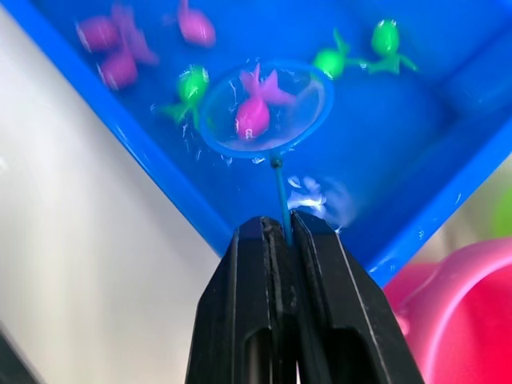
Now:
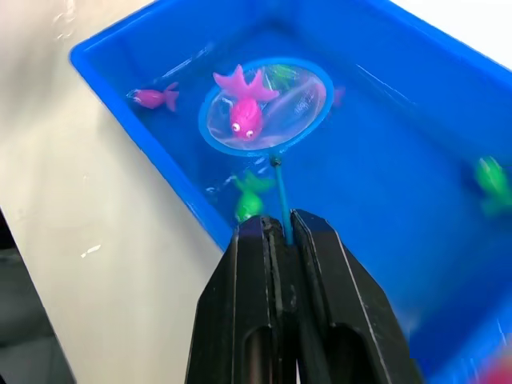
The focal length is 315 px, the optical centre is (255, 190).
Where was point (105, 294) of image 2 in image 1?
[24, 237]
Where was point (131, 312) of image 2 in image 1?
[56, 254]
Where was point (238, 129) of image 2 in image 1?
moved
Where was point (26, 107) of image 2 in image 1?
out of view
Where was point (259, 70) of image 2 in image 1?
moved
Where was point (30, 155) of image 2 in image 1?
out of view
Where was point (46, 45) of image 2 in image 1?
out of view
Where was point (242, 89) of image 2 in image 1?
moved
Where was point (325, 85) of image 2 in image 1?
moved
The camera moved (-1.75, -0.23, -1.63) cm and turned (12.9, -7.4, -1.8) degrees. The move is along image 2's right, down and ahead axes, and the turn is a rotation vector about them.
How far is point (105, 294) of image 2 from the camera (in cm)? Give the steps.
Match in image 1: (24, 237)
Lens distortion: small
With the camera's turn undone = (24, 237) rotated by (-12.9, 7.4, 1.8) degrees = (69, 299)
Parallax in x = 69 - 105 = -36 px
Pixels from centre = 69 - 255 = -186 px
Depth = (focal length * move right - pixels from centre * move ahead) / parallax = (315 * (-1.75) - (-186) * (-1.63)) / (-36) = (-551.25 - 303.18) / (-36) = -854.43 / (-36) = 23.7 cm
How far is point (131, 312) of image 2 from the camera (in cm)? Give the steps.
Match in image 1: (56, 254)
Lens distortion: small
With the camera's turn undone = (56, 254) rotated by (-12.9, 7.4, 1.8) degrees = (95, 319)
Parallax in x = 95 - 131 = -36 px
Pixels from centre = 95 - 255 = -160 px
Depth = (focal length * move right - pixels from centre * move ahead) / parallax = (315 * (-1.75) - (-160) * (-1.63)) / (-36) = (-551.25 - 260.8) / (-36) = -812.05 / (-36) = 22.6 cm
